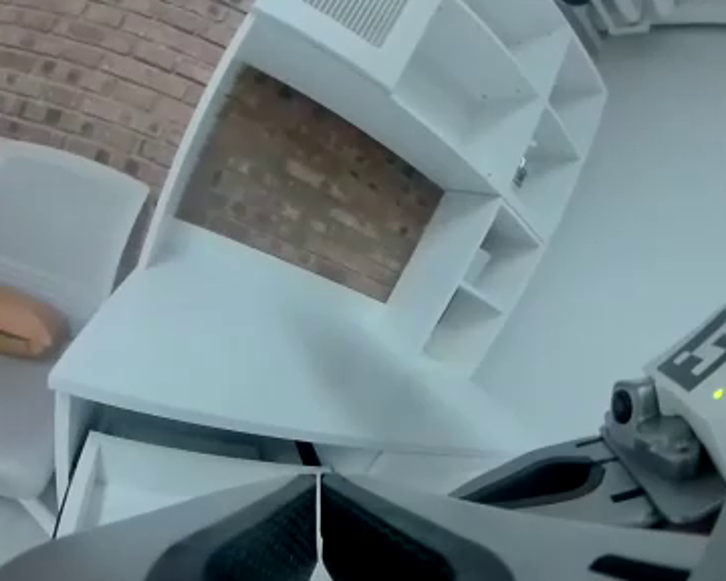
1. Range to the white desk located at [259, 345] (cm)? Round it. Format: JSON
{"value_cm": 43}
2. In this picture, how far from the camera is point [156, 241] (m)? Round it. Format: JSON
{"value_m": 0.49}
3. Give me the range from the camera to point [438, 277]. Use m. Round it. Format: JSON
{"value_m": 0.88}
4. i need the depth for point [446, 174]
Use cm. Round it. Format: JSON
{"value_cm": 86}
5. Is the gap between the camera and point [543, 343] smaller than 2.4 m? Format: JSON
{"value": true}
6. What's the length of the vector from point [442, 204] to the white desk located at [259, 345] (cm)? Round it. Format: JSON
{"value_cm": 77}
